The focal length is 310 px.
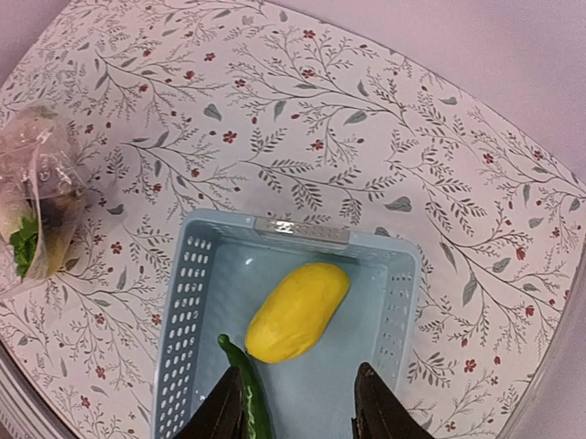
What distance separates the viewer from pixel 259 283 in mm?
328

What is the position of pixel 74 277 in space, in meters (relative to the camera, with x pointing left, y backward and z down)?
(0.298, -0.346, 0.081)

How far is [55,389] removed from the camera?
31.5 centimetres

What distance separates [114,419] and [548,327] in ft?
1.897

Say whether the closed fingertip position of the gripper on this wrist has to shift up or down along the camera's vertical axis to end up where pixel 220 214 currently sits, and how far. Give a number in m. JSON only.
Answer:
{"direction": "up", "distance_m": 0.056}

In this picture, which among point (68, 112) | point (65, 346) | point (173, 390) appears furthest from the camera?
point (68, 112)

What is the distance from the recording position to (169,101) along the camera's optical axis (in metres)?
0.386

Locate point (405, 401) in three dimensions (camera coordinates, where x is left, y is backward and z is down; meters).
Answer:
(-0.124, -0.293, 0.206)

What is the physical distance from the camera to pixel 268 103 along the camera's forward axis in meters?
0.374

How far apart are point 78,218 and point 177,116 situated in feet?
0.597

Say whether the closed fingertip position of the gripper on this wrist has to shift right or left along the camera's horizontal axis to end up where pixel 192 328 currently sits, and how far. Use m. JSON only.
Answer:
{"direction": "left", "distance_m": 0.107}

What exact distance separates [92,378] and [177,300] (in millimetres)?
219

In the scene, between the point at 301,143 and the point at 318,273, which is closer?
the point at 318,273

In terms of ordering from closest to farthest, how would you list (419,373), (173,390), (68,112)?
(173,390) → (419,373) → (68,112)

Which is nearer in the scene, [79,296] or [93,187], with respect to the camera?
[79,296]

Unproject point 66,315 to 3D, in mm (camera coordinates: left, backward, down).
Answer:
(313, -336, 133)

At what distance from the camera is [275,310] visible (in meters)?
0.274

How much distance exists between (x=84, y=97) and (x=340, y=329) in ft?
1.675

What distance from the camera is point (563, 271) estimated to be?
0.305m

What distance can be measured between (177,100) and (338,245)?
295 mm

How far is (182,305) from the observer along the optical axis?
0.273 metres

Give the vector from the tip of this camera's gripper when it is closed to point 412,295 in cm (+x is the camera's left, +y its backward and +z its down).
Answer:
(-9.6, -14.6, 1.1)

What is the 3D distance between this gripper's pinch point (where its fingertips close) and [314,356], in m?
0.237

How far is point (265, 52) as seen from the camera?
15.42 inches

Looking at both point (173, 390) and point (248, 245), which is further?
point (248, 245)

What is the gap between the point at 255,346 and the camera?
10.72 inches

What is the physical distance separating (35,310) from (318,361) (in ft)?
1.356
